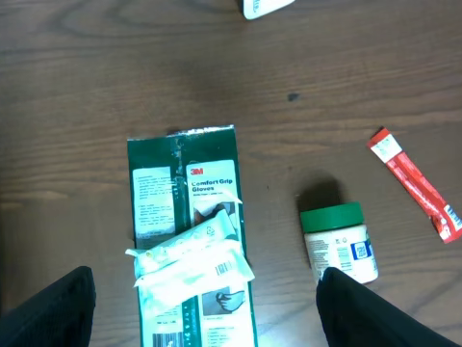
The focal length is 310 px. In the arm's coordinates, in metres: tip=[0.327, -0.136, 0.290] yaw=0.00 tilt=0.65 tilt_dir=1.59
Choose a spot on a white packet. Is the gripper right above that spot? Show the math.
White packet: pixel (192, 259)
Going straight down, the gripper lands at: (204, 249)
Offset right in the picture ≈ -0.013 m
Offset up in the picture ≈ -0.011 m
Picture right, in the arm's axes = (cos(yaw), sin(yaw)) = (cos(0.00), sin(0.00)) = (1.000, 0.000)
Picture up, in the arm's axes = (-sin(yaw), cos(yaw)) = (0.000, 1.000)
Move = offset right × picture right + offset up × picture up = -0.013 × (1.000, 0.000) + (-0.011) × (0.000, 1.000) = (-0.013, -0.011) m
Target = tip + move = (0.327, -0.136) + (-0.013, -0.011) = (0.314, -0.147) m
Distance to move = √((-0.013)² + (-0.011)²) = 0.017 m
Lined up (within 0.02 m)? 0.017 < 0.02, so yes
